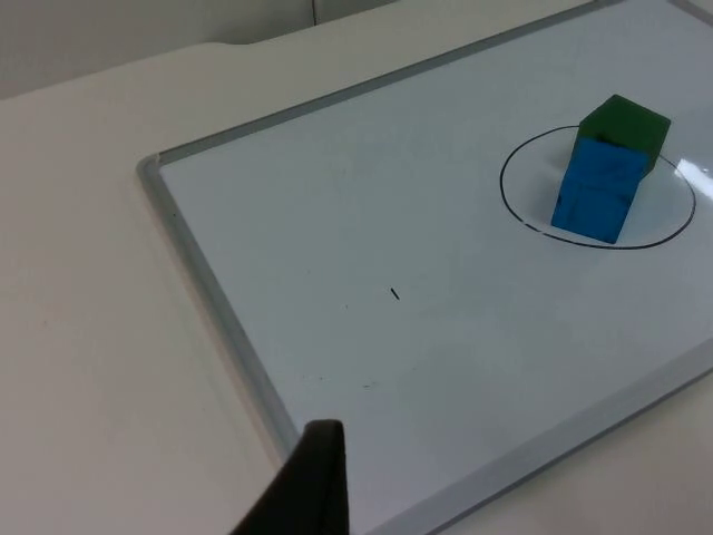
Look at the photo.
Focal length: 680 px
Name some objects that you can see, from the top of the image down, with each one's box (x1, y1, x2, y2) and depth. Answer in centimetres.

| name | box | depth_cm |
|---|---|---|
| whiteboard | [141, 0, 713, 535] | 50.8 |
| green cube | [577, 95, 671, 174] | 51.7 |
| blue cube | [551, 138, 648, 244] | 47.9 |

